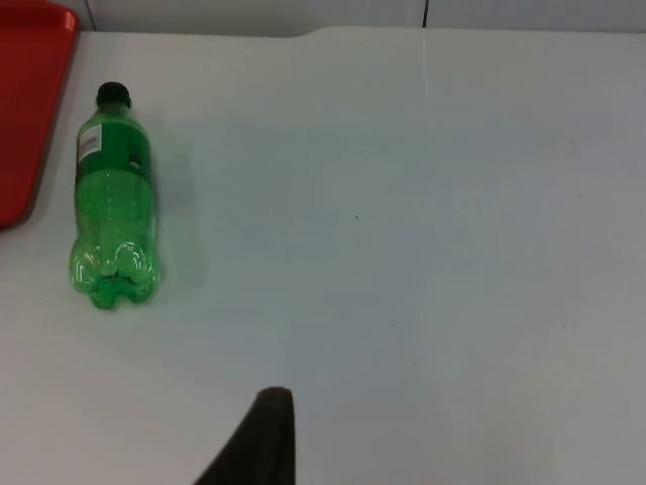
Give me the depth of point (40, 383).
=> ~43cm
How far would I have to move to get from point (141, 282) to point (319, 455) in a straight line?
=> ~18cm
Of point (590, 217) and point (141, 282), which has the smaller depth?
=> point (141, 282)
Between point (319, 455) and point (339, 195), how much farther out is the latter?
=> ~15cm
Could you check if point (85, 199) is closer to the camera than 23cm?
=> no
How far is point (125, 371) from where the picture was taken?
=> ~44cm
